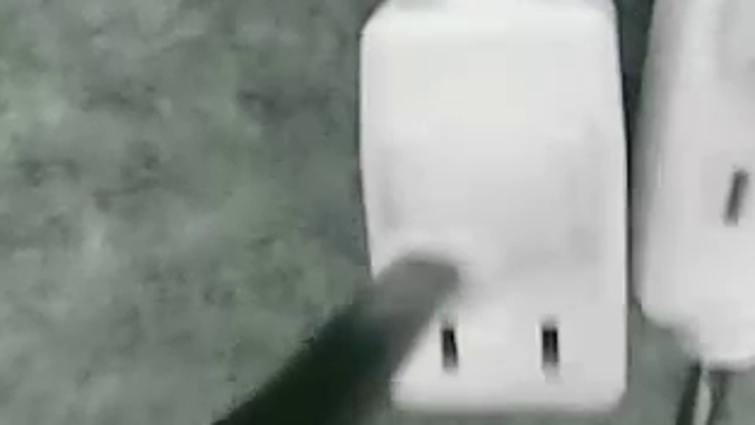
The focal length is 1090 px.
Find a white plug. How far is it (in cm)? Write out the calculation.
Position in the image: (490, 83)
Edges: (362, 172), (625, 164)
Apparent span = √((625 − 362)² + (172 − 164)²) = 263 px
Physical span ≈ 2.9 cm
Depth = focal length × physical span ÷ apparent span = 1090 × 2.9 ÷ 263 = 12.0 cm
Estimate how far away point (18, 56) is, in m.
0.137
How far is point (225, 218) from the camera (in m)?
0.145
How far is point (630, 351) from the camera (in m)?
0.153
